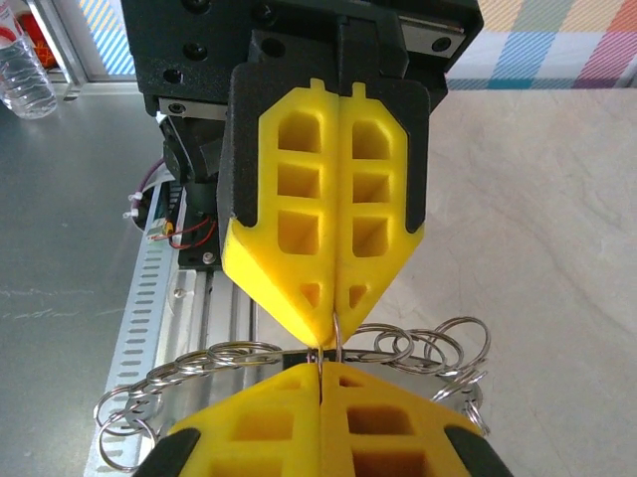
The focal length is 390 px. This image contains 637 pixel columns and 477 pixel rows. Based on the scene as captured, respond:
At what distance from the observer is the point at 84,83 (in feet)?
2.140

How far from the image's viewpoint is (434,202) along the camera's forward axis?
20.31 inches

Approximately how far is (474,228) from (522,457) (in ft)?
0.846

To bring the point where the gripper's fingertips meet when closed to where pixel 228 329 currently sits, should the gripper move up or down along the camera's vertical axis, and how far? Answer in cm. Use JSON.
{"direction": "down", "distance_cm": 5.6}

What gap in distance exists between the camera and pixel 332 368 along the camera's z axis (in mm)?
86

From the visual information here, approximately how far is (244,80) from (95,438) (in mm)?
362

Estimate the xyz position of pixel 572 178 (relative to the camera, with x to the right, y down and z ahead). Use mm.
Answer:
(370, -88, 554)

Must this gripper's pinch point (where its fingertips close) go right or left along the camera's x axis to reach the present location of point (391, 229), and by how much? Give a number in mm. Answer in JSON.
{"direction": "right", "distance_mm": 18}

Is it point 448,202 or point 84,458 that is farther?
point 448,202

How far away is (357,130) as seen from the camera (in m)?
0.098

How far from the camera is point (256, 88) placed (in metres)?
0.089

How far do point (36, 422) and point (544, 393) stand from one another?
0.461 metres

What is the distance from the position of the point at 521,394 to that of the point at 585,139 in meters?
0.456

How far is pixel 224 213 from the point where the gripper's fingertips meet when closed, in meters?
0.050

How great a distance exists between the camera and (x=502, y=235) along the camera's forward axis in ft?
1.593

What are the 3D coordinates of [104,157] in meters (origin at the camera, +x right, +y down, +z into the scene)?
(-0.294, -0.116, 0.545)

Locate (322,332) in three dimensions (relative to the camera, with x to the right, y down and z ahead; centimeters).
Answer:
(0.2, 2.2, 9.4)

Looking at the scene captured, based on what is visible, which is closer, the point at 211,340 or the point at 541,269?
the point at 211,340

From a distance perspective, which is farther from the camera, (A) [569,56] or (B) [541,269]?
(A) [569,56]

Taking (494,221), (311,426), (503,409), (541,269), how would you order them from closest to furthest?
(311,426)
(503,409)
(541,269)
(494,221)

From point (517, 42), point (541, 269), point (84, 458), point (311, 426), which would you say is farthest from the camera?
point (517, 42)

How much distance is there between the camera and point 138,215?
1.578 ft

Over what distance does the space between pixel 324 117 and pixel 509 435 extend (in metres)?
0.365

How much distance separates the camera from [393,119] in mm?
99

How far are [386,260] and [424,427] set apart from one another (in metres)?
0.043

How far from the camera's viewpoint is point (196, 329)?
0.394 meters

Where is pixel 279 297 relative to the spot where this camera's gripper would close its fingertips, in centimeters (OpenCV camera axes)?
(-1.0, -2.1, 0.0)
